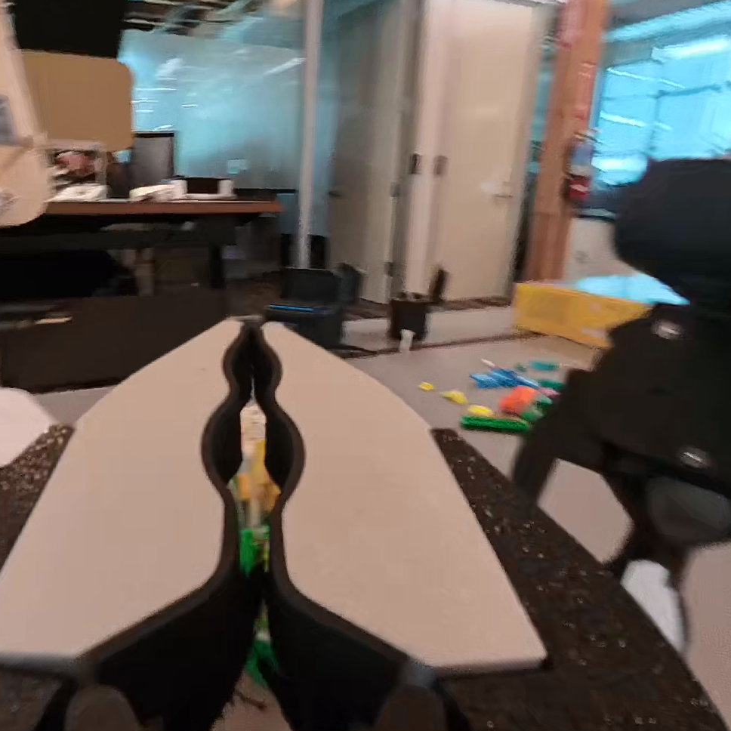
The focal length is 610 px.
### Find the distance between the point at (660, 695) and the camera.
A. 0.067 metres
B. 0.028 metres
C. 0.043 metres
A. 0.067 metres

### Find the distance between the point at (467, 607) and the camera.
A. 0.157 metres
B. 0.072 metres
B. 0.072 metres

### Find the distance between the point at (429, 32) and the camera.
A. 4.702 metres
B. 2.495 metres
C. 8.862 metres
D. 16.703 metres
A. 4.702 metres

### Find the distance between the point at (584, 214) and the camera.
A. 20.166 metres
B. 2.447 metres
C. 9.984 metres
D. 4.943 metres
D. 4.943 metres

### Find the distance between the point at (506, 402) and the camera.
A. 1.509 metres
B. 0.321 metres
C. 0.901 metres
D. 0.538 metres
D. 0.538 metres

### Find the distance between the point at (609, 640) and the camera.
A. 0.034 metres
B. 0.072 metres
B. 0.072 metres

